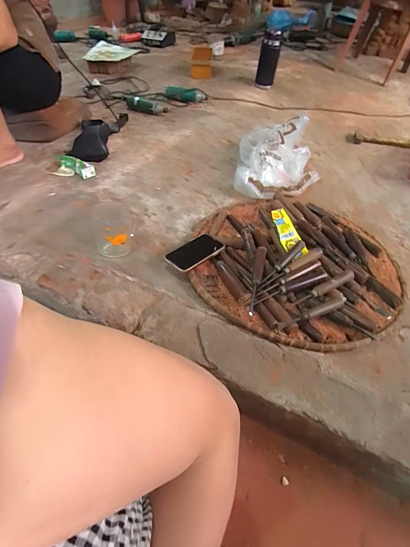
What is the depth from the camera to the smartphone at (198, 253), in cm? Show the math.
Edge pixels: (172, 265), (217, 240)
Real span across the line of sight ≈ 11.8 cm
Span in pixels = √((217 - 172)² + (265 - 240)²) = 51 px
Focal length ≈ 290 px
Distance from the camera = focal length · real span / span in pixels = 290 · 11.8 / 51 = 67.1 cm
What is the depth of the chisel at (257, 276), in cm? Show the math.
Edge pixels: (261, 246), (250, 316)
Real span across the line of sight ≈ 15.1 cm
Span in pixels = √((261 - 250)² + (316 - 246)²) = 71 px
Distance from the camera = focal length · real span / span in pixels = 290 · 15.1 / 71 = 61.7 cm
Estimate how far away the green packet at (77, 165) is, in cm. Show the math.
Edge pixels: (59, 164), (96, 174)
Real span across the line of sight ≈ 12.2 cm
Span in pixels = √((96 - 59)² + (174 - 164)²) = 38 px
Distance from the camera = focal length · real span / span in pixels = 290 · 12.2 / 38 = 93.1 cm
